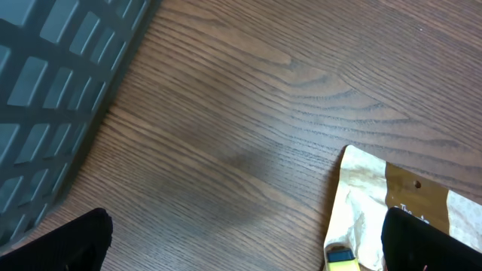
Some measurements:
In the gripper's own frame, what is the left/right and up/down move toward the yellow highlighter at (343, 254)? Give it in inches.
The gripper should go 3.5 in right and 4.5 in down.
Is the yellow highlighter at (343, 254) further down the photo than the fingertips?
Yes.
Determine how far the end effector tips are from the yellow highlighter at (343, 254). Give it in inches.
I'd put it at 6.4 in.
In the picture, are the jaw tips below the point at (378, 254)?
No.
